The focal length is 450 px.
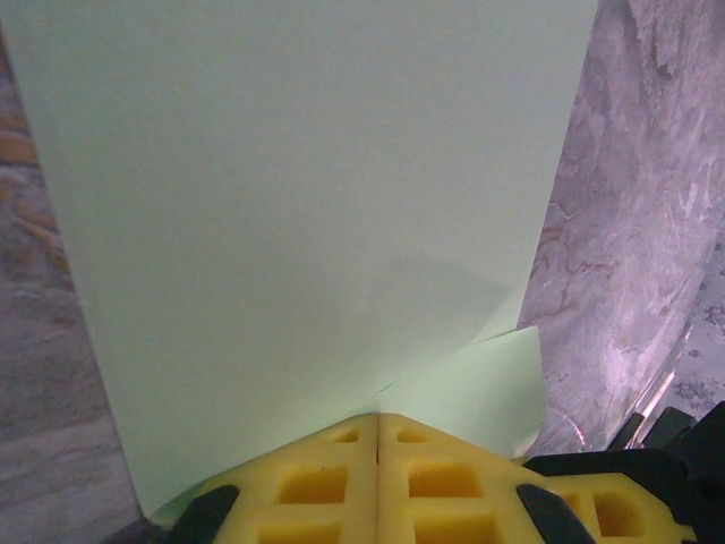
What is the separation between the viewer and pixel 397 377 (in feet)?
0.31

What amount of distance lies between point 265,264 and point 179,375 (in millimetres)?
18

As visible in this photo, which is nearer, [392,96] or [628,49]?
[392,96]

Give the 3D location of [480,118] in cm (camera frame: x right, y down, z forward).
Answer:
(2.2, -3.0, 8.6)

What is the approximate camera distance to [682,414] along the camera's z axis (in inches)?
22.47

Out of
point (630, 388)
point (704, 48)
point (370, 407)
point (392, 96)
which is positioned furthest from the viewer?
point (630, 388)

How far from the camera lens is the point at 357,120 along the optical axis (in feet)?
0.21

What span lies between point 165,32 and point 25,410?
41 millimetres

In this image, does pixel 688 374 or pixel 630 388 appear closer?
pixel 630 388

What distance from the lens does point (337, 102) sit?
0.06 metres

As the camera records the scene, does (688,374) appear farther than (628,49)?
Yes

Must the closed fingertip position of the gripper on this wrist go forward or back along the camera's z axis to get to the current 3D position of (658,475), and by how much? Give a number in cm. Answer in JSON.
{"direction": "forward", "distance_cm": 1.9}

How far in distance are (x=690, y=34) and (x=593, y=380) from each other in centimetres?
16.5

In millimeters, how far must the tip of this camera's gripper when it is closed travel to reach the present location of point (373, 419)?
10

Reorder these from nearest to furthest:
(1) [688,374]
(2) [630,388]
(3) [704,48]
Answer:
1. (3) [704,48]
2. (2) [630,388]
3. (1) [688,374]

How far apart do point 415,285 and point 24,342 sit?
6.3cm

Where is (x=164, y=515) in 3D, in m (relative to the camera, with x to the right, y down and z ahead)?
(-0.029, 0.034, 0.062)

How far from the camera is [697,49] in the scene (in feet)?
0.58

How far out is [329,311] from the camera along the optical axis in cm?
7.3

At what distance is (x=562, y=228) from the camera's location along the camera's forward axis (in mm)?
134

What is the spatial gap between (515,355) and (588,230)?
0.05 metres

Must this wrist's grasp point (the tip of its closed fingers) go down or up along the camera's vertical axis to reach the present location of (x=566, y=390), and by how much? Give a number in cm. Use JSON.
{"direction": "down", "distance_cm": 2.0}

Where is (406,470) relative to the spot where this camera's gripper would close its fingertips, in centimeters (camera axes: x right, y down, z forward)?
(0.5, -0.5, -2.5)

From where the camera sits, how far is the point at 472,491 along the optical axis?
68mm

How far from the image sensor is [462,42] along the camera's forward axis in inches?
2.93

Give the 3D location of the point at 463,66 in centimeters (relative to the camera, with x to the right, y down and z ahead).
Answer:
(1.7, -3.6, 7.7)

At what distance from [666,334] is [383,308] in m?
0.43
